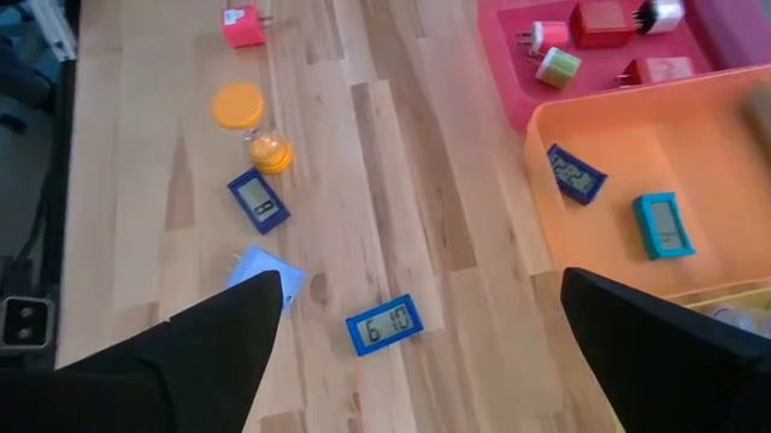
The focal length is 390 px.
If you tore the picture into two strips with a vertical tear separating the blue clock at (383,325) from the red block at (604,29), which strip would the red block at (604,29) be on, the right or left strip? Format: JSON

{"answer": "right"}

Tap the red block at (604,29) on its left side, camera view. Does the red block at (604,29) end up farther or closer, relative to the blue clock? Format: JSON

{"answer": "farther"}

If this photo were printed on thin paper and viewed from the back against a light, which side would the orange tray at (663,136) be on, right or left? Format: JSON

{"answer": "left"}

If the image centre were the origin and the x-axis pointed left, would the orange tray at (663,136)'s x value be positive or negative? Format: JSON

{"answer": "negative"}

